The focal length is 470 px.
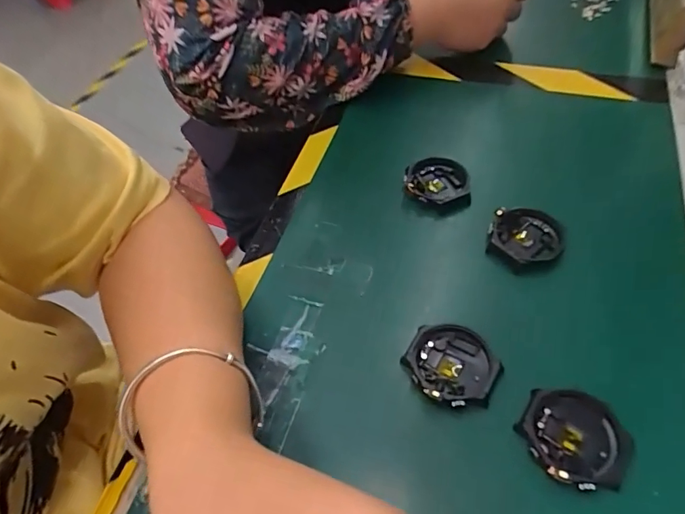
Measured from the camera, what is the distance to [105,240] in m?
0.28

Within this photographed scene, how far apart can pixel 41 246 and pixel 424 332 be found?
22.2 cm

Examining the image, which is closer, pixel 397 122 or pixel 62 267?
pixel 62 267

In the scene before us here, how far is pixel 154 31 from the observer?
404 mm

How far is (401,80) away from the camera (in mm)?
466

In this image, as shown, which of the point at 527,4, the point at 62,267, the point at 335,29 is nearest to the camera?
the point at 62,267

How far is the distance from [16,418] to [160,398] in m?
0.10

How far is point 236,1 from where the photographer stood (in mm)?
401

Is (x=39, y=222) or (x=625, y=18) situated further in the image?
(x=625, y=18)

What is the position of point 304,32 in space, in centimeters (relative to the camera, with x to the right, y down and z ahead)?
(-3.4, -20.0, 41.9)

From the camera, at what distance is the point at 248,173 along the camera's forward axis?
62.5 cm

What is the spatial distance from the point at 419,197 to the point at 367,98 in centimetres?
14.1

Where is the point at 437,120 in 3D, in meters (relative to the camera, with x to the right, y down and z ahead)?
(0.092, -0.131, 0.452)

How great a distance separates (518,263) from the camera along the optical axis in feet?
1.05

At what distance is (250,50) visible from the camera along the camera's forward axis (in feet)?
1.33

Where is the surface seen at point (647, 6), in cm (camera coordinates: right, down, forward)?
(33.0, -27.0, 50.9)

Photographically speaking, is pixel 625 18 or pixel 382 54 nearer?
pixel 382 54

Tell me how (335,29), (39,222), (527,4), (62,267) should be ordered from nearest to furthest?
(39,222), (62,267), (335,29), (527,4)

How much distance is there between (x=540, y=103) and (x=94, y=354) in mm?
432

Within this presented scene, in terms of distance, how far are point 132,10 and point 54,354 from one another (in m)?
2.34

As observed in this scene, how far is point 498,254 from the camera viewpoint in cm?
32.8

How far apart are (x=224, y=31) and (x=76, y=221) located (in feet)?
0.74

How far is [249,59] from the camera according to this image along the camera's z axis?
409mm
